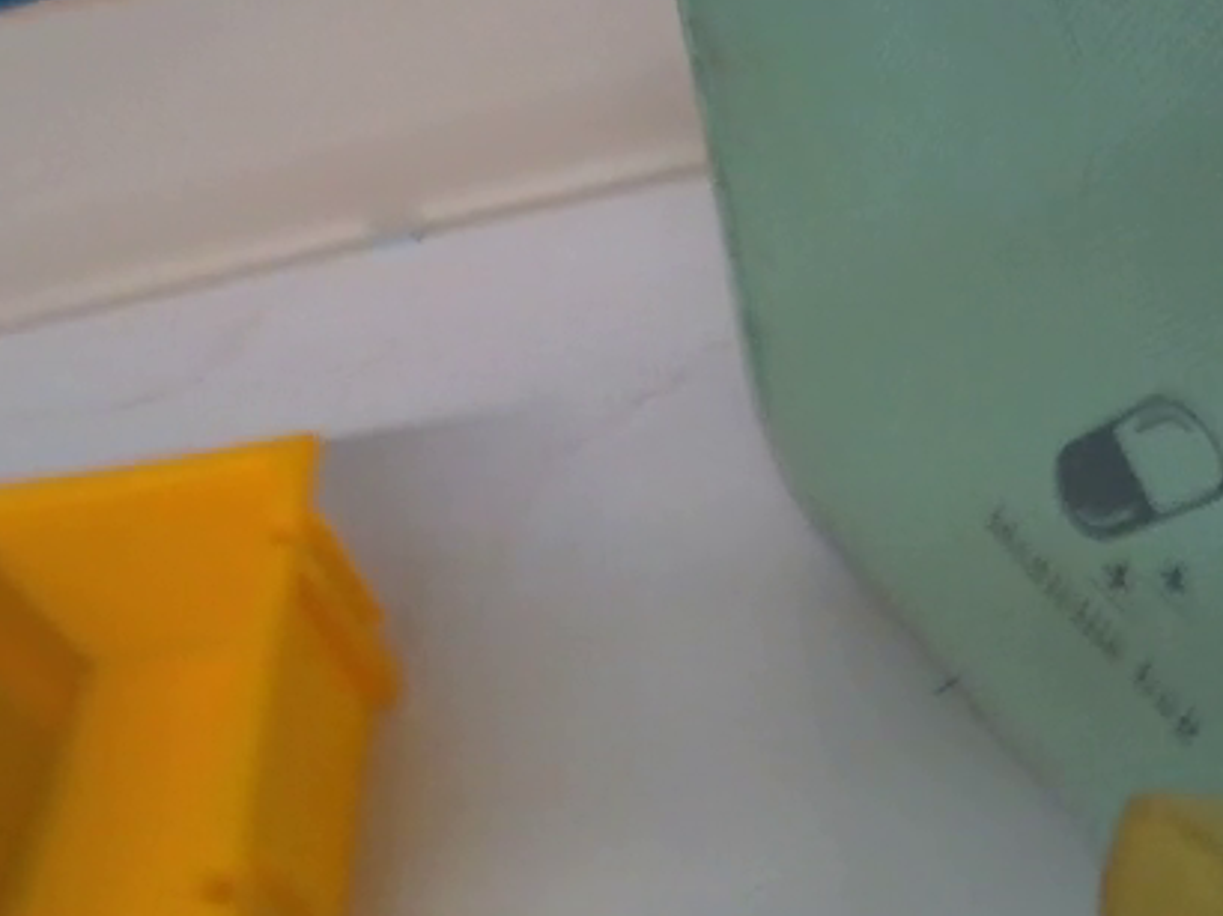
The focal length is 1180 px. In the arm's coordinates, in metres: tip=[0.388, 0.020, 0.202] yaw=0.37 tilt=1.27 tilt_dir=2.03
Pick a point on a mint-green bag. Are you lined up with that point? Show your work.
Mint-green bag: at (1075, 10)
Going straight down, the gripper lands: below the image
Gap right in the image ≈ 0.070 m
Gap up in the image ≈ 0.089 m
Image right, in the arm's axes = (cos(yaw), sin(yaw)) = (cos(0.37), sin(0.37)) = (0.932, 0.362)
Image up, in the arm's axes = (-sin(yaw), cos(yaw)) = (-0.362, 0.932)
Move = gap right × image right + gap up × image up = 0.070 × (0.932, 0.362) + 0.089 × (-0.362, 0.932) = (0.033, 0.108) m
Goal = tip + move = (0.388, 0.020) + (0.033, 0.108) = (0.421, 0.128) m
Length of the move = √(0.033² + 0.108²) = 0.113 m
Lined up (within 0.02 m)? 0.113 ≥ 0.02, so no
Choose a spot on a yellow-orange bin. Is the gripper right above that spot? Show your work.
Yellow-orange bin: at (129, 669)
Going straight down, the gripper lands: below the image
Gap right in the image ≈ -0.180 m
Gap up in the image ≈ 0.164 m
Image right, in the arm's axes = (cos(yaw), sin(yaw)) = (cos(0.37), sin(0.37)) = (0.932, 0.362)
Image up, in the arm's axes = (-sin(yaw), cos(yaw)) = (-0.362, 0.932)
Move = gap right × image right + gap up × image up = -0.180 × (0.932, 0.362) + 0.164 × (-0.362, 0.932) = (-0.227, 0.088) m
Goal = tip + move = (0.388, 0.020) + (-0.227, 0.088) = (0.161, 0.108) m
Length of the move = √((-0.227)² + 0.088²) = 0.243 m
Lined up (within 0.02 m)? 0.243 ≥ 0.02, so no
